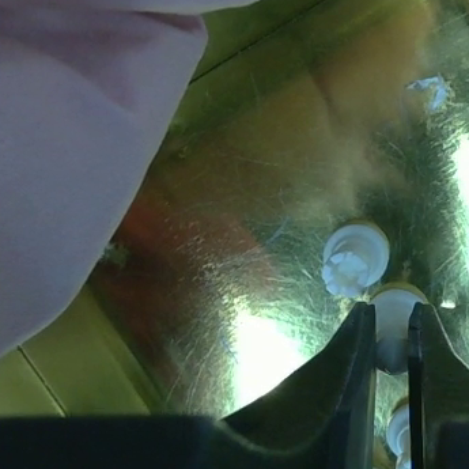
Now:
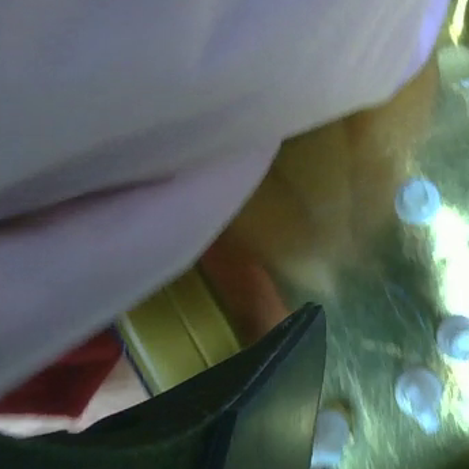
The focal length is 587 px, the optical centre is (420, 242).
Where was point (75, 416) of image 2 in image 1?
out of view
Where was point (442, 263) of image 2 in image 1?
hidden
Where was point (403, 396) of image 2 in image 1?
out of view
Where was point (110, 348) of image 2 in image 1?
out of view
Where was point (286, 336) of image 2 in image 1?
on the gripper
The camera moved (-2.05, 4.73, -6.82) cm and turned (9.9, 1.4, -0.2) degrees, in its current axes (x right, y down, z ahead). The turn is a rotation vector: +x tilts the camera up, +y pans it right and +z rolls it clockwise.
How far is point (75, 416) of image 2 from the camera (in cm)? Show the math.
Same point in image 1: out of view, so can't triangulate
Depth ~ 22.2 cm
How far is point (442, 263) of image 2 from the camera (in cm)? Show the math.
Same point in image 1: hidden, so can't triangulate
Depth ~ 23.1 cm
